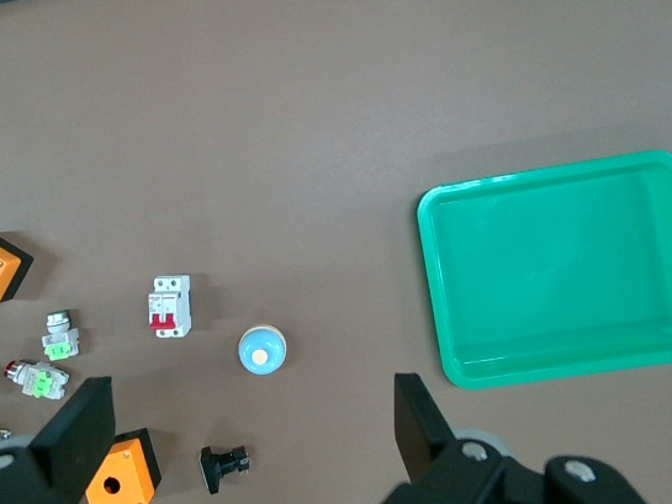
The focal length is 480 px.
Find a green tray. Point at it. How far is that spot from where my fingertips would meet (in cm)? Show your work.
Where the fingertips would meet: at (253, 383), depth ≈ 16.4 cm
Green tray: at (551, 263), depth ≈ 62.3 cm
Forward = object depth - fingertip depth = 62.3 - 16.4 = 45.9 cm
Right of the fingertips ≈ 36.1 cm
Down from the fingertips ≈ 1.0 cm
Distance = sqrt(forward^2 + right^2 + down^2) = sqrt(45.9^2 + 36.1^2 + 1.0^2) = 58.4 cm
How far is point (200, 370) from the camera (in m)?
0.66
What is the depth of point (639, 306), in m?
0.61
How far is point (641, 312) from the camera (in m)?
0.61
